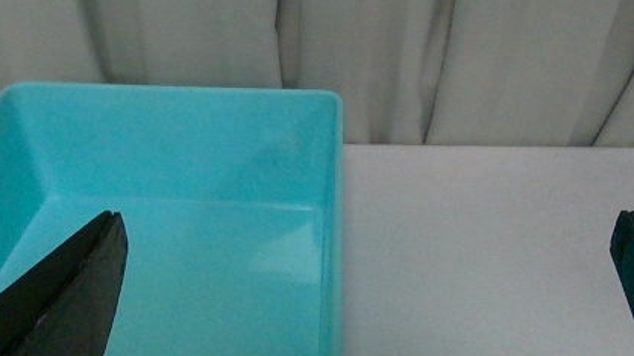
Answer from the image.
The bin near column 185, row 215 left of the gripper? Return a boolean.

true

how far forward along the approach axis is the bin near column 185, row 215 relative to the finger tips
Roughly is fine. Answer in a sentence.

The forward distance from the fingertips along the gripper's axis to the bin near column 185, row 215 is 0.28 meters.

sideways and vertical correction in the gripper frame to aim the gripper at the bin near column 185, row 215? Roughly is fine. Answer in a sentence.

It's 0.10 meters to the left and 0.25 meters down in the gripper's frame.

